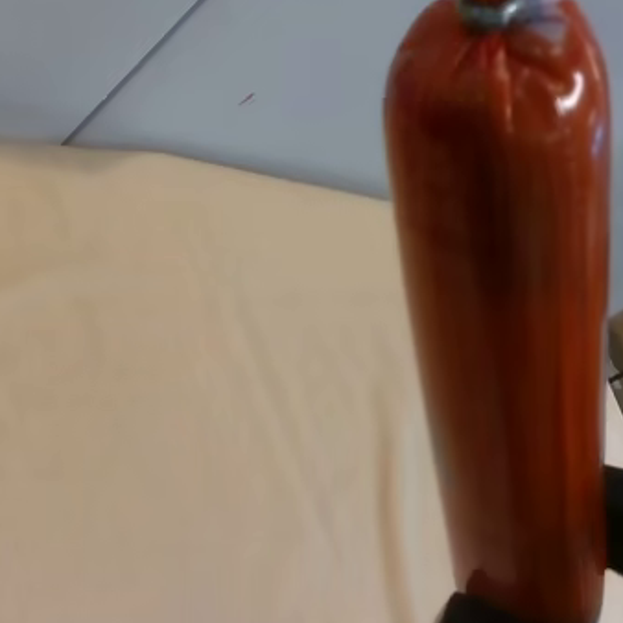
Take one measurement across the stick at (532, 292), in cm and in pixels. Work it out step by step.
Real size ~ 2.7 cm
Opposite edges: (406, 292), (607, 292)
Size in the image = 607 - 406 = 201 px
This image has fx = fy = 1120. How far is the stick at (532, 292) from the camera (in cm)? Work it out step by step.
Depth = focal length * real size / size in the image = 1120 * 2.7 / 201 = 15.0 cm
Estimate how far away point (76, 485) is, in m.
0.496
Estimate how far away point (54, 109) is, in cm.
59.6
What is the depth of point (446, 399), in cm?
16.4
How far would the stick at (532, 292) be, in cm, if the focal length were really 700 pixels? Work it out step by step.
Depth = focal length * real size / size in the image = 700 * 2.7 / 201 = 9.4 cm
